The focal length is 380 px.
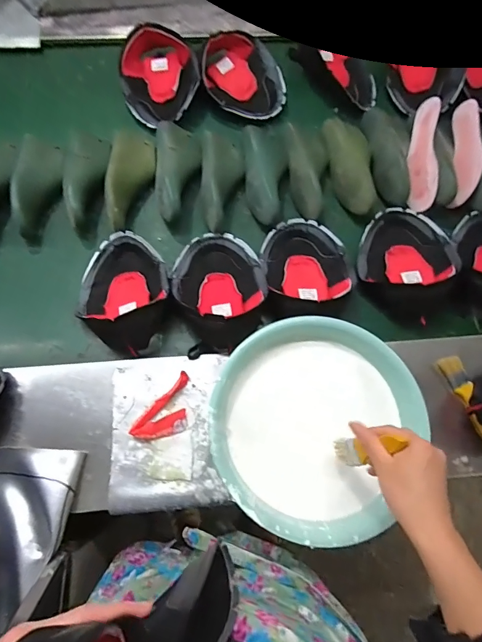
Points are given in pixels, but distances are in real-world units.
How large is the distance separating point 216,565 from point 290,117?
0.875 m

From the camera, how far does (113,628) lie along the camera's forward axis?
0.868 feet

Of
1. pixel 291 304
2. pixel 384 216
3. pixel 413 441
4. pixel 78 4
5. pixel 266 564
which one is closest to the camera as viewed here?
pixel 413 441

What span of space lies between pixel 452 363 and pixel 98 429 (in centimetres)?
62.8

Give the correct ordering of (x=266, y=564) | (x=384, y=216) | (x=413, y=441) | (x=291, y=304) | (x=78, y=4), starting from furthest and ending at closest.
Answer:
(x=78, y=4)
(x=384, y=216)
(x=291, y=304)
(x=266, y=564)
(x=413, y=441)

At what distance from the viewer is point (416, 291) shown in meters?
0.707

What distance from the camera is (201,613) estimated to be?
373mm

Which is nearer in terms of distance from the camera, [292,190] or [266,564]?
[266,564]

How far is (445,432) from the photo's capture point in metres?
0.702

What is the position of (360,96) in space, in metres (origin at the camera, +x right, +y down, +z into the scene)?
(0.283, -0.531, 0.903)

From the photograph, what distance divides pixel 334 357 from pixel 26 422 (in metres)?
0.537

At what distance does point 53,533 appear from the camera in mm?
563

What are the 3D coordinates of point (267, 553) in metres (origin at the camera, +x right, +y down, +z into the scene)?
(0.045, 0.387, 0.636)

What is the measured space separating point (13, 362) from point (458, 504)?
1.407m

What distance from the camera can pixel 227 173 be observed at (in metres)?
0.762

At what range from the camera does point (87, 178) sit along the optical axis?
745mm

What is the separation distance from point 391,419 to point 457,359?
185mm

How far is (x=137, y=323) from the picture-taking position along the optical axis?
2.129 ft

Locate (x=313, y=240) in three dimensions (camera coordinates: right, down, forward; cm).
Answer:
(14.5, -16.1, 76.7)

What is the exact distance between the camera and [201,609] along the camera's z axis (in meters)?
0.377

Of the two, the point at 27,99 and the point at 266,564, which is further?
the point at 27,99

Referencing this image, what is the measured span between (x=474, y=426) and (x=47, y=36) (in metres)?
1.225
